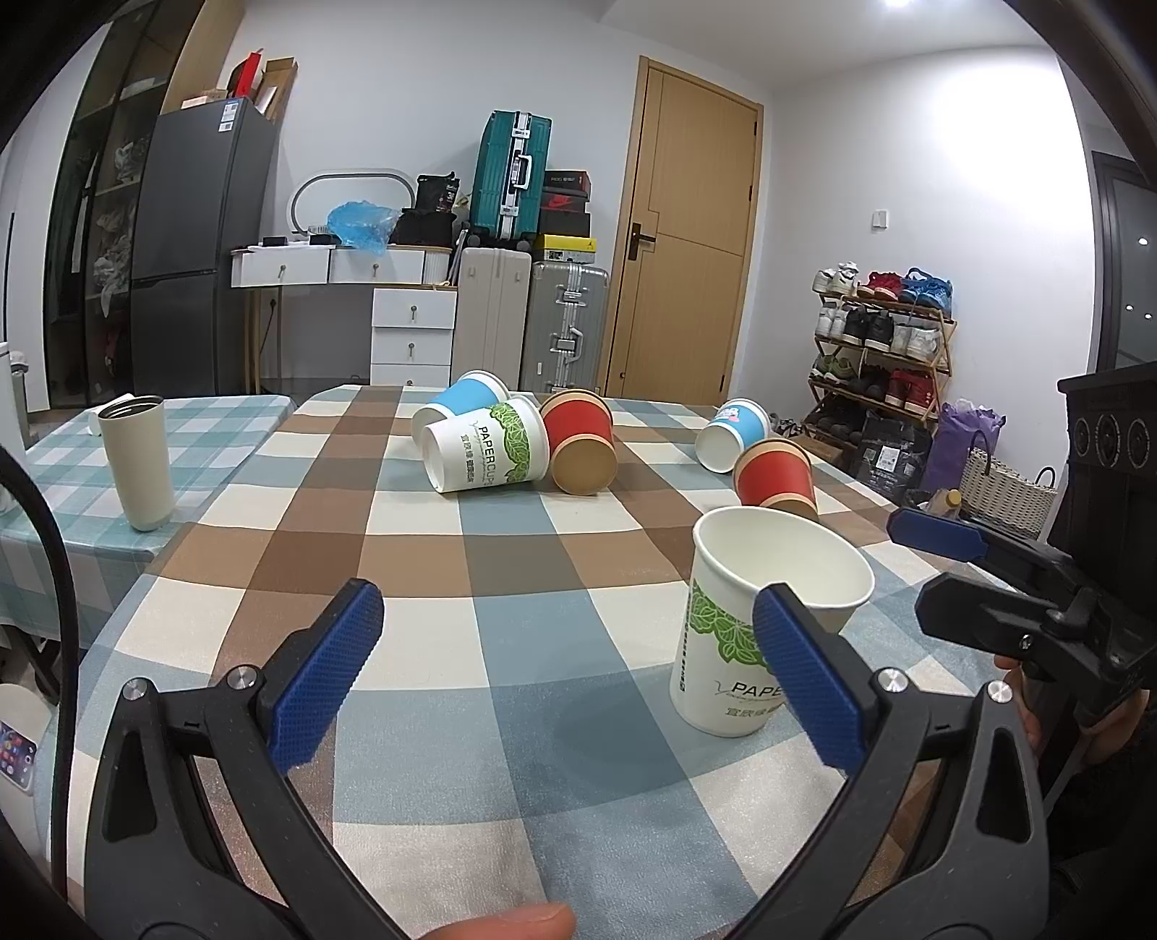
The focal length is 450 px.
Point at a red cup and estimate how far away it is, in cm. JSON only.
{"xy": [773, 471], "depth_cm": 32.3}
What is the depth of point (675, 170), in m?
2.383
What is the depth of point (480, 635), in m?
0.210
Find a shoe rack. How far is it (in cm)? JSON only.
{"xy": [941, 366], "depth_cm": 136.6}
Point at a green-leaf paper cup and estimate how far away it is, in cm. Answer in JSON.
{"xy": [496, 445], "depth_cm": 33.8}
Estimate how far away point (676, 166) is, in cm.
237.4
